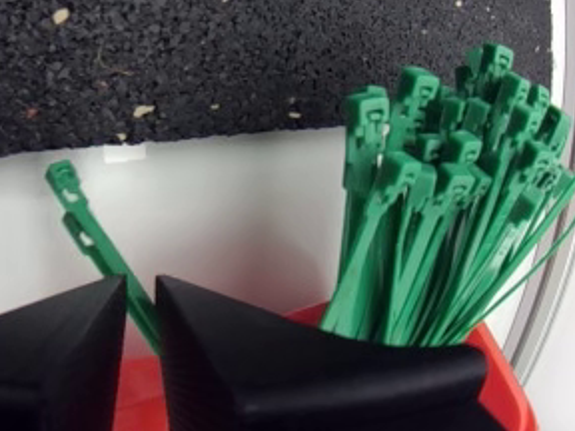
Work out how far point (46,158) is from point (242,166). Use inches. Format: JSON
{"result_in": 2.8}
Depth of point (492,370) from the viewer, in inches? Format: JSON
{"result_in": 6.2}
What's the depth of point (46,158) in this frame, in inches? Format: JSON
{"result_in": 5.0}
